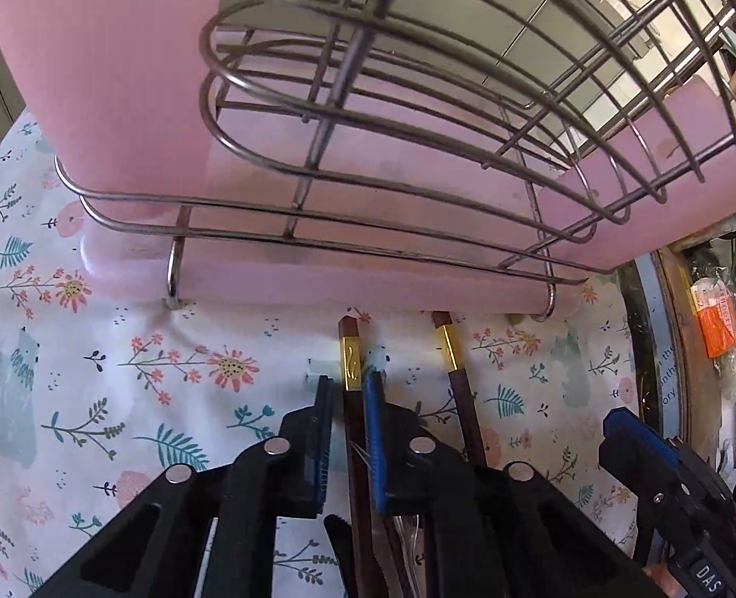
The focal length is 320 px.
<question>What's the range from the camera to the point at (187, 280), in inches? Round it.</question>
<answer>4 inches</answer>
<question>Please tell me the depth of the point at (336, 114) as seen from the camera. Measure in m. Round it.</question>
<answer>0.05 meters</answer>
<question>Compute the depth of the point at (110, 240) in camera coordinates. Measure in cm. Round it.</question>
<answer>9 centimeters</answer>
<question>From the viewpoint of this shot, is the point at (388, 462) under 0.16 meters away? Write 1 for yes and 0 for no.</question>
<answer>1</answer>
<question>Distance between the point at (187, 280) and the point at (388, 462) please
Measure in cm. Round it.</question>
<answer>8 centimeters</answer>
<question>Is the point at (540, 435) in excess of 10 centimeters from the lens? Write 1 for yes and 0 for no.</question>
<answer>1</answer>
